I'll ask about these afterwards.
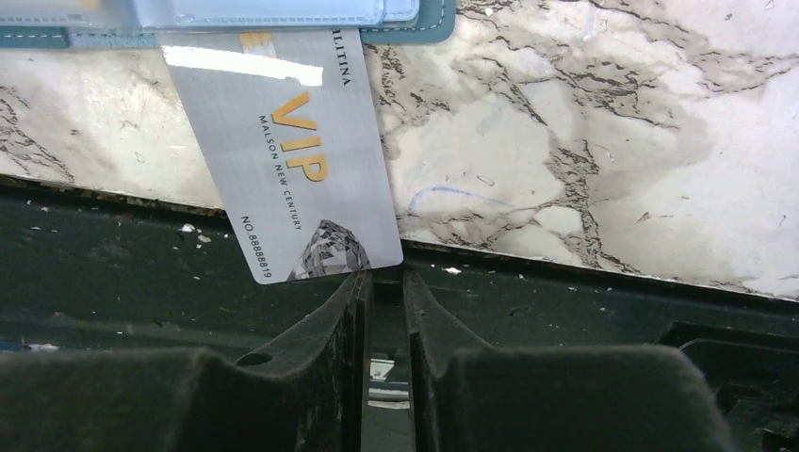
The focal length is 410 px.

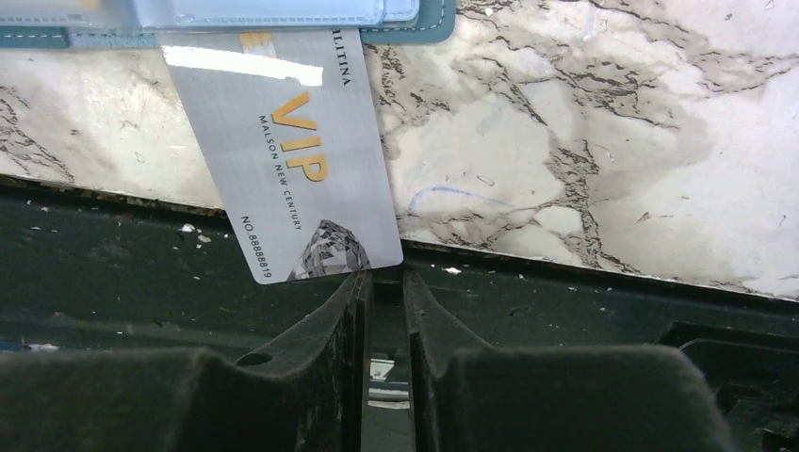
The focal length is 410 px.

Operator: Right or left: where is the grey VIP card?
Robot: left
